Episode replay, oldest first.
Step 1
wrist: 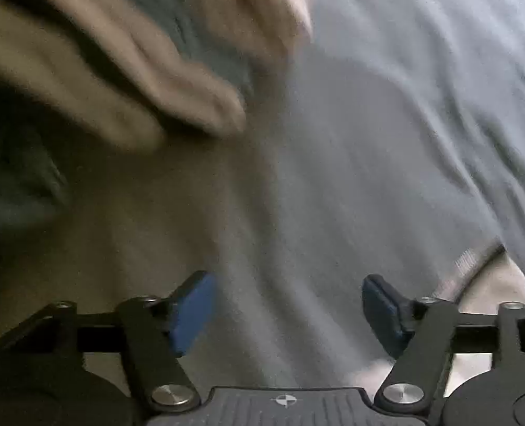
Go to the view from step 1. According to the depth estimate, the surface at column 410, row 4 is 39 cm from the camera.
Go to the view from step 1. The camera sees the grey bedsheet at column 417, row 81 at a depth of 34 cm.
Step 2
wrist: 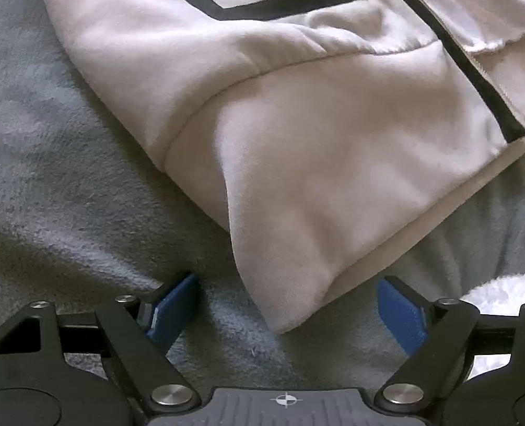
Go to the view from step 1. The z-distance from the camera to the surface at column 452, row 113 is 32 cm.
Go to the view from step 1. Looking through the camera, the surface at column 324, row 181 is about 29 cm away.
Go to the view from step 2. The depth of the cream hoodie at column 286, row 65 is 16 cm.
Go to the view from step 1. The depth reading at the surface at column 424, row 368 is 7 cm.
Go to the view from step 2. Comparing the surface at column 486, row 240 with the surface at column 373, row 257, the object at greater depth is the surface at column 486, row 240.
